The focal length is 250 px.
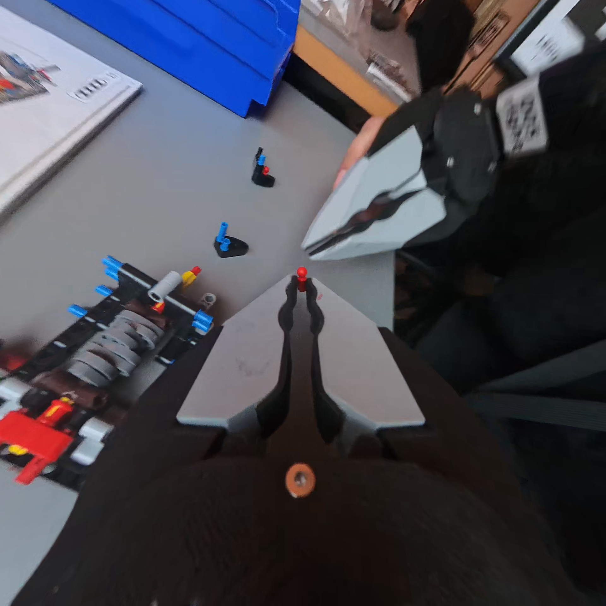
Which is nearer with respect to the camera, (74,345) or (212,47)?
(74,345)

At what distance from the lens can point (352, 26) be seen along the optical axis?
0.44 m

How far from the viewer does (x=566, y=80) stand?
0.421 feet

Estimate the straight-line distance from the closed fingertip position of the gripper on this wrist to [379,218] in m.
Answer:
0.06

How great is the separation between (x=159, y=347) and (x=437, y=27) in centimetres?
338.1

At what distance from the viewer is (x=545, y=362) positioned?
0.634 feet

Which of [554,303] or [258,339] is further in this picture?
[554,303]

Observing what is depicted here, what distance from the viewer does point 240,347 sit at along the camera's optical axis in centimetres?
8.6

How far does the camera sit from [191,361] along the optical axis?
0.265 ft

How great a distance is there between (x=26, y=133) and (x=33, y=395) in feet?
0.58

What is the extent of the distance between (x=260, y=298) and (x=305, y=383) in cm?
8.9

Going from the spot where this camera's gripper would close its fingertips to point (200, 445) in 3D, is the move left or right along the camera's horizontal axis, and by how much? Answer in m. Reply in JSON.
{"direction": "left", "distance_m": 0.024}

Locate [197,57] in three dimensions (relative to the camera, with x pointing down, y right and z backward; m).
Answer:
(-0.251, -0.108, -0.260)

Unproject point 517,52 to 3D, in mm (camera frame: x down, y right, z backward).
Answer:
(-435, 372, -441)

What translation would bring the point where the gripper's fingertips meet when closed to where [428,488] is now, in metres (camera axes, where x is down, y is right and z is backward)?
(0.050, 0.024, 0.104)

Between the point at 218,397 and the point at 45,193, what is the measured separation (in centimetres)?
18.6

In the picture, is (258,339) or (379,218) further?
(379,218)

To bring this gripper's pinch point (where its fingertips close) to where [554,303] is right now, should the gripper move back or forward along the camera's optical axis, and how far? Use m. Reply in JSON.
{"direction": "forward", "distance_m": 0.052}

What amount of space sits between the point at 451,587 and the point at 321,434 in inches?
5.19

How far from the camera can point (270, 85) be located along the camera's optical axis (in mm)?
269

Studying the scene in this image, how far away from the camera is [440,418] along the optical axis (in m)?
0.07

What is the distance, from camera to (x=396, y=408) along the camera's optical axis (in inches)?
2.65

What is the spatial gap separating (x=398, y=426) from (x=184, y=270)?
0.534ft

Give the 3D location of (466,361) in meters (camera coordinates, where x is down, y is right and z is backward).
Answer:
(0.056, 0.155, -0.241)

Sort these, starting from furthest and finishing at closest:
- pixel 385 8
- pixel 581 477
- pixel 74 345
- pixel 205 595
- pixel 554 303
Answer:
pixel 385 8, pixel 554 303, pixel 581 477, pixel 74 345, pixel 205 595

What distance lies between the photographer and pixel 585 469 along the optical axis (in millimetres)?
150

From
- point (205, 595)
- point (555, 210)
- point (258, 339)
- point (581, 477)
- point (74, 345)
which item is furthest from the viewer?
point (555, 210)
